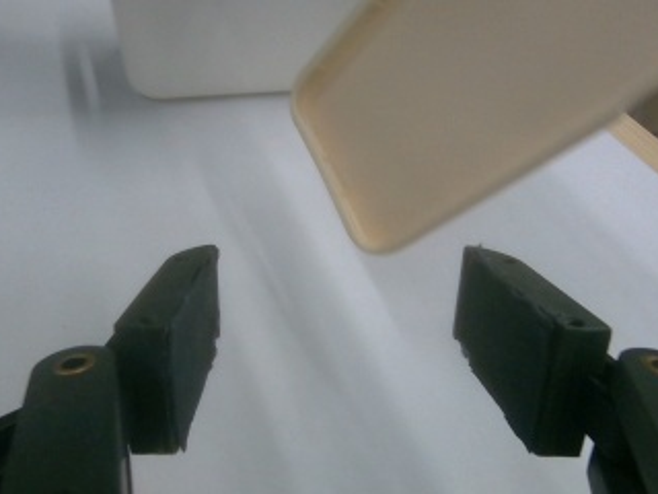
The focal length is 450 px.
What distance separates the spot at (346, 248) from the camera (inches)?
9.5 inches
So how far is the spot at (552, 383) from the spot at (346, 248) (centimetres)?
17.0 centimetres
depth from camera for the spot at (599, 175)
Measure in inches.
13.3 inches
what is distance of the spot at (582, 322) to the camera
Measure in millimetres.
75 millimetres
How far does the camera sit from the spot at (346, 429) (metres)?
0.182 metres
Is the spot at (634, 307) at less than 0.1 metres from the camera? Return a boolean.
false
